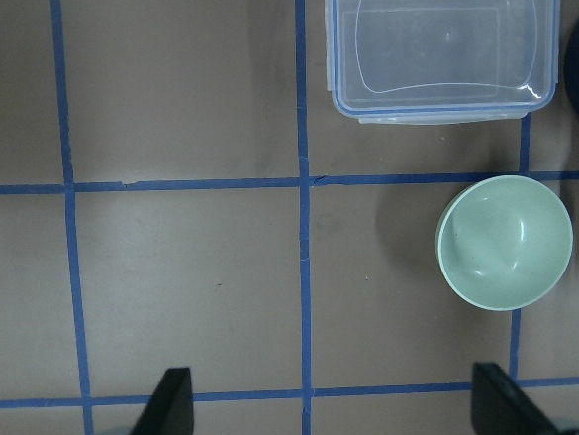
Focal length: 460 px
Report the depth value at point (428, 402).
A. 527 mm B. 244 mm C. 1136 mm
A. 527 mm

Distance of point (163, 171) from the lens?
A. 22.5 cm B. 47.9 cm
B. 47.9 cm

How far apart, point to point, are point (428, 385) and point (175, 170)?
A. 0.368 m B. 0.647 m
A. 0.368 m

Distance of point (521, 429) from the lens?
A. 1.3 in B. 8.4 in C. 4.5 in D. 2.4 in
C. 4.5 in

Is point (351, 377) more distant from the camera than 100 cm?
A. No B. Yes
A. No

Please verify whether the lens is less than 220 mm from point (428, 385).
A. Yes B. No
B. No

